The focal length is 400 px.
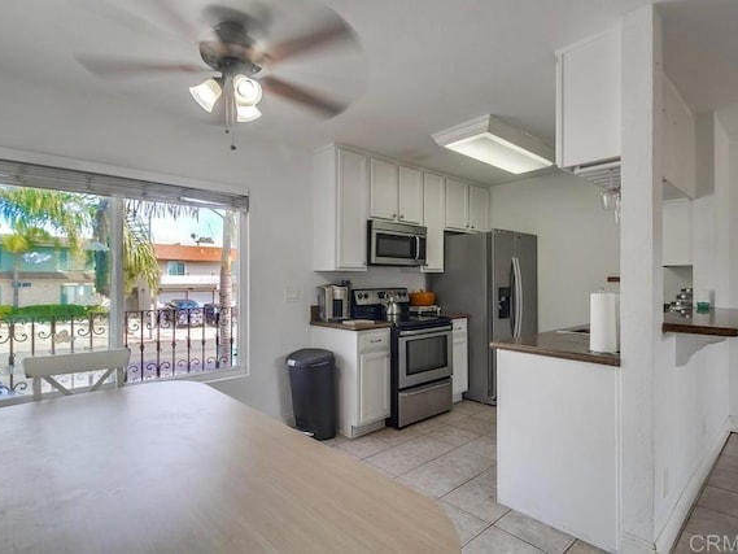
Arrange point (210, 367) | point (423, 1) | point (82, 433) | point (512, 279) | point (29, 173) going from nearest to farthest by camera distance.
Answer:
point (82, 433)
point (423, 1)
point (29, 173)
point (210, 367)
point (512, 279)

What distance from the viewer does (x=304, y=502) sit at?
35.0 inches

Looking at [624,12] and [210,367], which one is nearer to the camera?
[624,12]

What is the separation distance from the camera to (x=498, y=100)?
264cm

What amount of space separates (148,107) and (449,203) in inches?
119

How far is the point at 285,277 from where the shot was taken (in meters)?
3.48

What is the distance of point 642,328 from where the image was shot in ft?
5.85

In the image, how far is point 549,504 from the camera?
2090 millimetres

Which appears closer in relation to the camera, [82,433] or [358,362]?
[82,433]

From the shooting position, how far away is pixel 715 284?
10.5 feet

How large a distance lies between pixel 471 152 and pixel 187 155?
2205mm

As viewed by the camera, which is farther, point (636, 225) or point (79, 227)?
point (79, 227)

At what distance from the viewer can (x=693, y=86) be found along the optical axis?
8.26 ft

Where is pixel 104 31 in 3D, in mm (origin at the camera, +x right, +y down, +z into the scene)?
(-1223, -1131, 1827)

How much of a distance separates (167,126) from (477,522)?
10.3 ft

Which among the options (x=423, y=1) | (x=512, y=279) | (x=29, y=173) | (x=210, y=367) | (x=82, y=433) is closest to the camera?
(x=82, y=433)

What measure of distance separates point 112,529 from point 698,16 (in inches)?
109

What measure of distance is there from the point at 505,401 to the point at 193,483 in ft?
5.78

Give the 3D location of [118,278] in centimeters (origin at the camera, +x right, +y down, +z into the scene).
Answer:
(-171, 1, 270)

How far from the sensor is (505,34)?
1948 millimetres

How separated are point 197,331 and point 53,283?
3.19 feet

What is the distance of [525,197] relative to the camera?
4.74 metres

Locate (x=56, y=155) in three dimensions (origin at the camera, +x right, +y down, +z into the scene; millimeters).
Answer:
(-1886, -735, 2375)
